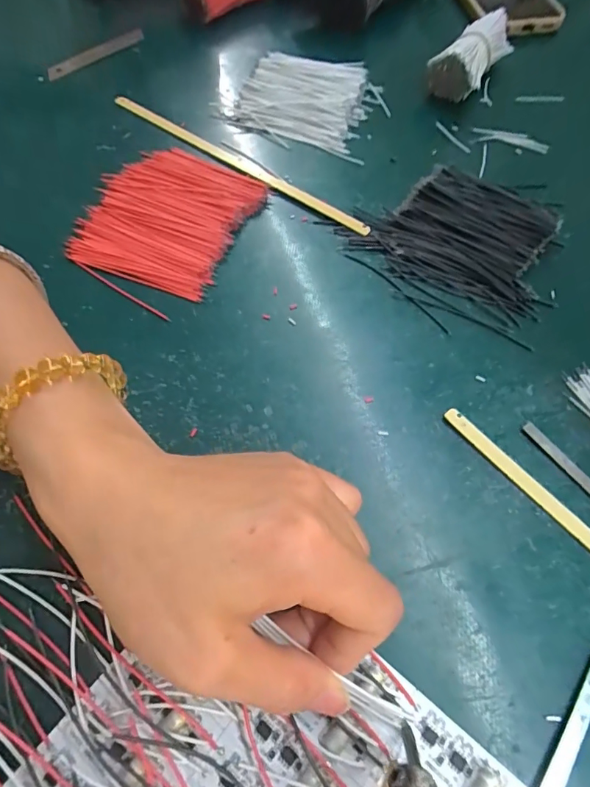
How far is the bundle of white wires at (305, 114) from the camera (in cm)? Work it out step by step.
Opposite edges: (245, 79), (390, 116)
Real size ~ 10.7 cm
Apparent size = sqrt((390 - 245)**2 + (116 - 79)**2) = 150 px
Focal length ~ 450 px
Depth = focal length * real size / apparent size = 450 * 10.7 / 150 = 32.1 cm
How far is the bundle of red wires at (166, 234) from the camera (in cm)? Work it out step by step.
Opposite edges: (101, 180), (230, 245)
Real size ~ 8.9 cm
Apparent size = sqrt((230 - 101)**2 + (245 - 180)**2) = 144 px
Depth = focal length * real size / apparent size = 450 * 8.9 / 144 = 27.8 cm
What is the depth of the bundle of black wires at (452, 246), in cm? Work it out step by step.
Opposite edges: (326, 222), (551, 306)
Real size ~ 14.0 cm
Apparent size = sqrt((551 - 326)**2 + (306 - 222)**2) = 240 px
Depth = focal length * real size / apparent size = 450 * 14.0 / 240 = 26.2 cm
